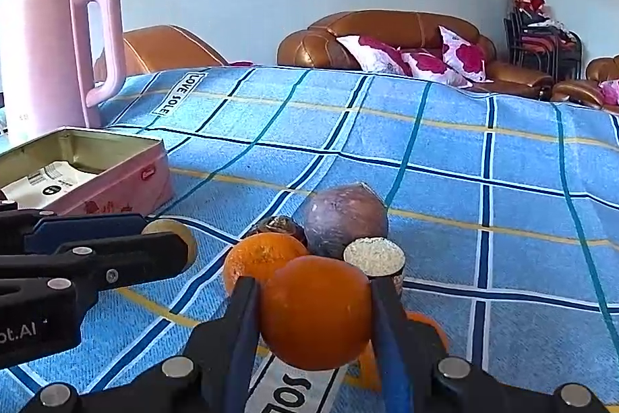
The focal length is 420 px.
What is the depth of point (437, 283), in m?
0.229
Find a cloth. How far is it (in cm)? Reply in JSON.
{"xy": [540, 223], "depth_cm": 28.5}
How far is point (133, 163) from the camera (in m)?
0.283
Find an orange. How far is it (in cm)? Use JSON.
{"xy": [315, 301], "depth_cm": 10.3}
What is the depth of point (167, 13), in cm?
221.8
